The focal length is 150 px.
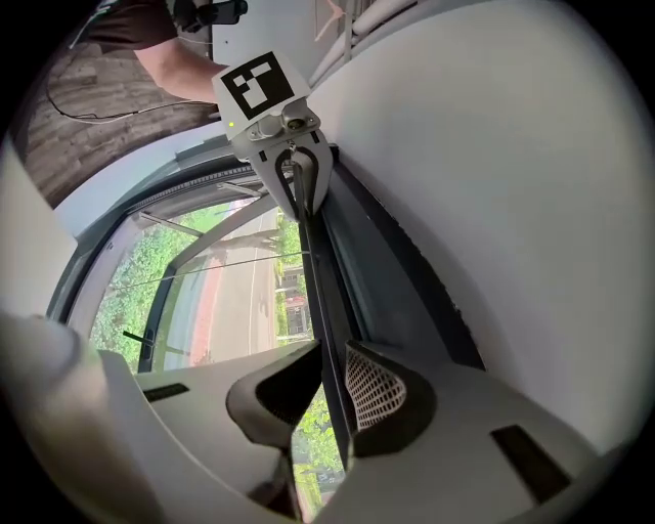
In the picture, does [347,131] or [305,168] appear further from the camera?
[347,131]

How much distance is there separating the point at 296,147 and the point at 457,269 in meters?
0.20

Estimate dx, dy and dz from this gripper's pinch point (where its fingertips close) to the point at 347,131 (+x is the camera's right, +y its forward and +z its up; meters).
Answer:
(0.038, 0.136, 0.311)

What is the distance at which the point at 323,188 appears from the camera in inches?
7.05

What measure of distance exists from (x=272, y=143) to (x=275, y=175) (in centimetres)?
3.7

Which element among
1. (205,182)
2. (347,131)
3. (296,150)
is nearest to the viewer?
(296,150)

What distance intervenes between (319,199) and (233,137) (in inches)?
4.91

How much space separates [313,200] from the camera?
0.18m

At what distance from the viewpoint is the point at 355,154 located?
23.2 cm

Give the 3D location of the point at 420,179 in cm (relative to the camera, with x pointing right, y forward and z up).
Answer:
(7.8, 11.4, 7.5)

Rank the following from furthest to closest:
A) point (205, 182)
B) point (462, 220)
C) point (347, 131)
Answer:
point (205, 182), point (347, 131), point (462, 220)

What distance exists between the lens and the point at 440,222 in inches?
4.13

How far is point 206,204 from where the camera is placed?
0.43m

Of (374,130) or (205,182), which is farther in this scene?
(205,182)

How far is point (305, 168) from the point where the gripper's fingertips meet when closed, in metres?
0.20

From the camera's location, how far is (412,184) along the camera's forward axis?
0.12m

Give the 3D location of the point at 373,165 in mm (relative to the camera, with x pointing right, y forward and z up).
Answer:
(57, 188, 138)

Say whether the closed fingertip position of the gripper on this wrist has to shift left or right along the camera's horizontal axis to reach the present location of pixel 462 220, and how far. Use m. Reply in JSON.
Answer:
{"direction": "right", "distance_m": 0.096}

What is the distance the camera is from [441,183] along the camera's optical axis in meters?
0.09

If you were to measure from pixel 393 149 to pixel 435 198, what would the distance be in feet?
0.26

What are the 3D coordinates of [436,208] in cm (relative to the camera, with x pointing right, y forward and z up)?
(8.4, 10.6, 4.6)

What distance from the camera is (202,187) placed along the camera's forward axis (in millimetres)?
357

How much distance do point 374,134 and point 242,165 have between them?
390 millimetres

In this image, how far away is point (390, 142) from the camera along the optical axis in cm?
13.7

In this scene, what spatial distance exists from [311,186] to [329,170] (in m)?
0.03
